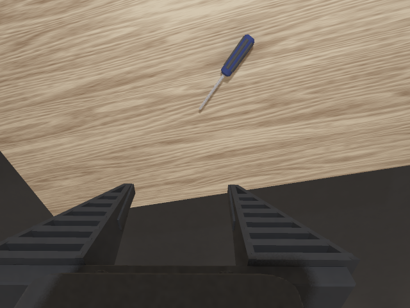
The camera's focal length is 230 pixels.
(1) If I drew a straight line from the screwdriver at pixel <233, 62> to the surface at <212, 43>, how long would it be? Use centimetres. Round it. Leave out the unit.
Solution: 4
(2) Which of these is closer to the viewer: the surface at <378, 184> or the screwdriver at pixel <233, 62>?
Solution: screwdriver at pixel <233, 62>
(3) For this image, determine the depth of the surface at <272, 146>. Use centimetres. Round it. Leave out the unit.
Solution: 41
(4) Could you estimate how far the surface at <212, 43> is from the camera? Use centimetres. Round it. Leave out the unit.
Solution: 32
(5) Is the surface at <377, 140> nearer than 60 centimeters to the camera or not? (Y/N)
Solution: Y
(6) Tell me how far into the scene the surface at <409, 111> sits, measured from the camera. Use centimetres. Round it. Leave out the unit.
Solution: 36
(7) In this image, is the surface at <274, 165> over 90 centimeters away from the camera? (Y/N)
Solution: N
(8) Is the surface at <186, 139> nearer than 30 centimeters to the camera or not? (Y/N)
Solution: N
